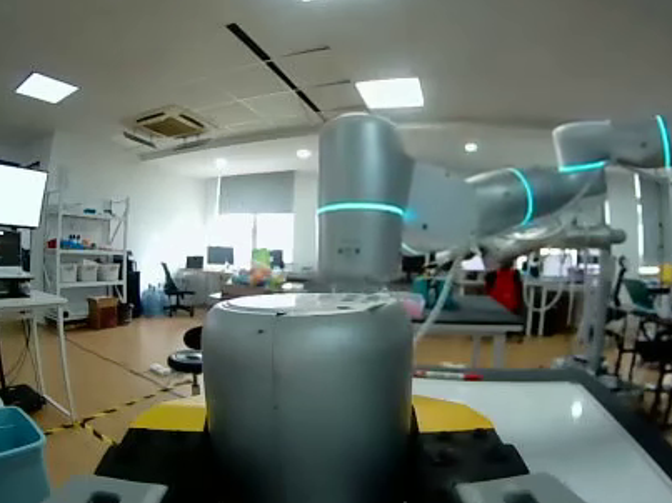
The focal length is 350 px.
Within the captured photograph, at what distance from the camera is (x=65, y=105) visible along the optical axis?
2831 mm

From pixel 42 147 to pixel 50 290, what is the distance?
79.22 inches

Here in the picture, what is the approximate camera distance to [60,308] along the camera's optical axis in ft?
4.60

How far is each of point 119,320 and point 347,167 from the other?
15.254ft

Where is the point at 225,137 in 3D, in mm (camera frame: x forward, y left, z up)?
(4492, 1496, 1568)

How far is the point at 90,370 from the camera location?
2.25 m

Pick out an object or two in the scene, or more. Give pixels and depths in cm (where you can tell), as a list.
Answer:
- silver inspection probe (310, 475)
- whiteboard (569, 432): 40.0 cm

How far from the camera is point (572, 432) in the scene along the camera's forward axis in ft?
1.30

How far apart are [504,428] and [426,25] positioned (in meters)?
2.51

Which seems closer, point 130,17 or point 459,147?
point 130,17

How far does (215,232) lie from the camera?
5595mm

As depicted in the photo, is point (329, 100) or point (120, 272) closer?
point (329, 100)

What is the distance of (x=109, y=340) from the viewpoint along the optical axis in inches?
123.72

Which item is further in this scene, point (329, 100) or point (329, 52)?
point (329, 100)

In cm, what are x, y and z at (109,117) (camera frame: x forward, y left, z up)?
(335.8, 268.8, 160.8)

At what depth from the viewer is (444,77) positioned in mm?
2823

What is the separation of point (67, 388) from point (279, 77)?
2963 mm

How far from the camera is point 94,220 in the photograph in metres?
4.11
